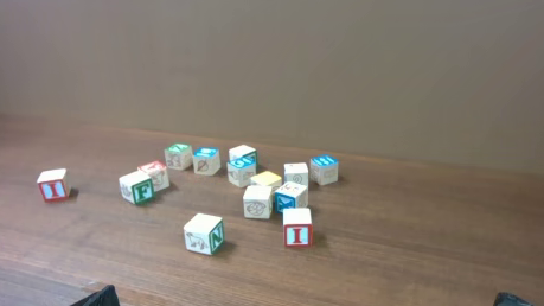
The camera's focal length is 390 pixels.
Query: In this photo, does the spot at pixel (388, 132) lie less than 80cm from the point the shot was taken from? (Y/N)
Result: Y
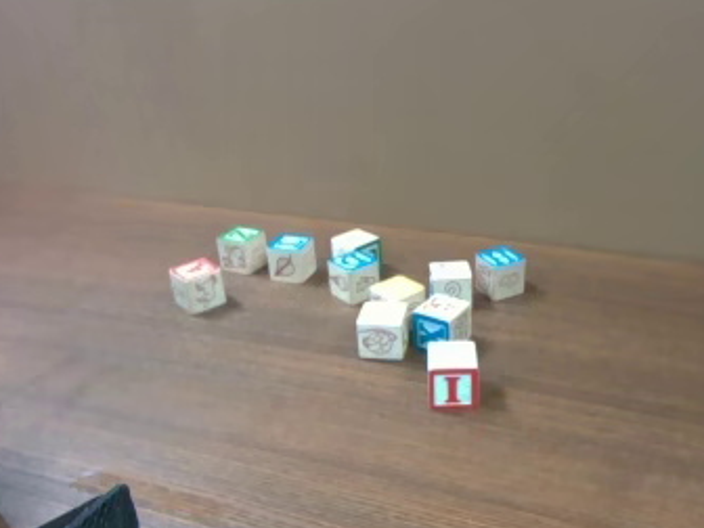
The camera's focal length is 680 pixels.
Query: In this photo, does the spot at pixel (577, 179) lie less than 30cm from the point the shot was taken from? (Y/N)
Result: N
